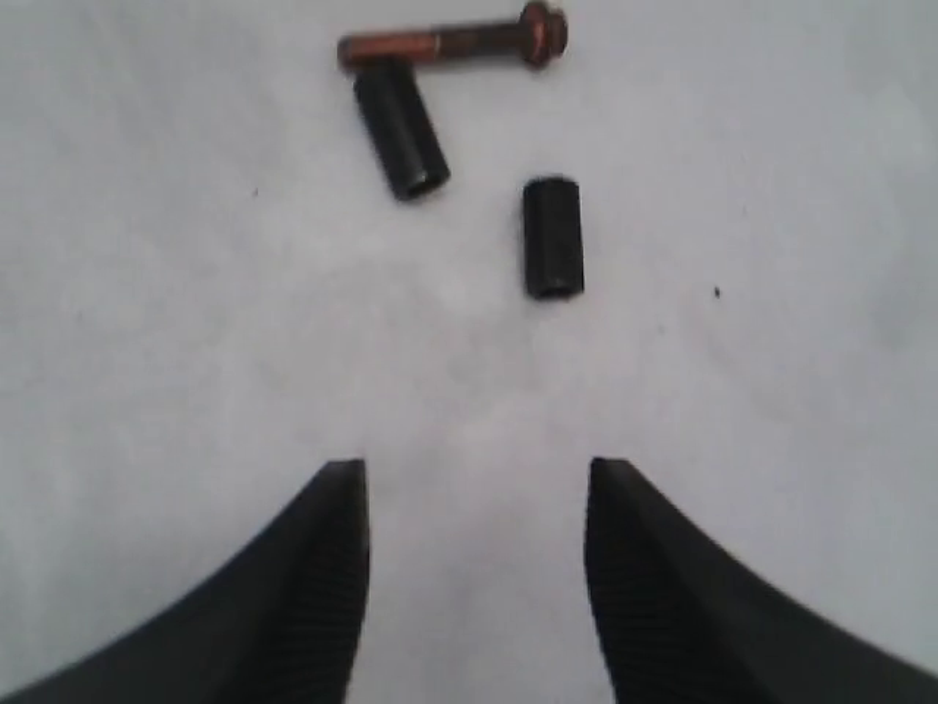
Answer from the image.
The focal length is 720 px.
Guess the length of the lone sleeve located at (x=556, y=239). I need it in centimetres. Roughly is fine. 4
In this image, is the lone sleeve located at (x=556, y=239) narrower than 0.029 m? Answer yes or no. yes
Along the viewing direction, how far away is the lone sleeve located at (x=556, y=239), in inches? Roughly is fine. 9
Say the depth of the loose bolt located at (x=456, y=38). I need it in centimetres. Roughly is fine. 22
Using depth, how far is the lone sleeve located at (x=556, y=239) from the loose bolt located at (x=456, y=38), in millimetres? 69
